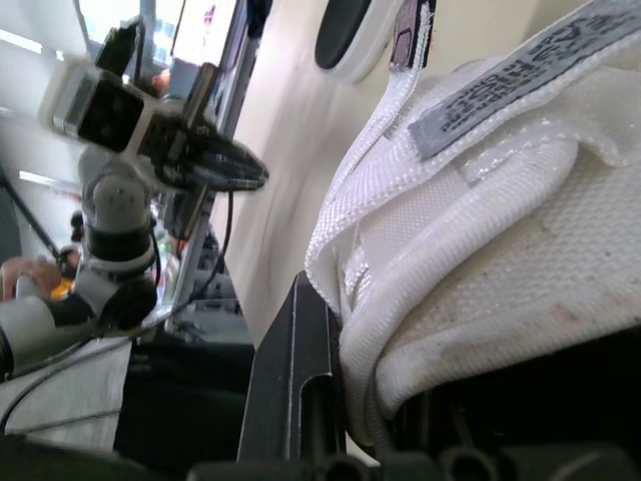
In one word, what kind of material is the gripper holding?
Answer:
Fabric
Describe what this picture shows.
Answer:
A black gripper pinches a white mesh item with a grey printed label beside a pale tabletop, with another robot arm and a cluttered room in the background.
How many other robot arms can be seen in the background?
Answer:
One robot arm
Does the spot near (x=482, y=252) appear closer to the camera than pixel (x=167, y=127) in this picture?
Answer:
Yes.
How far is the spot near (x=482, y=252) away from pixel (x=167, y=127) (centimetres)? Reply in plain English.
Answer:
It's about 25.0 centimeters.
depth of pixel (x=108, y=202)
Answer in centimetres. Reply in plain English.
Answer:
Looks like 34.7 centimeters.
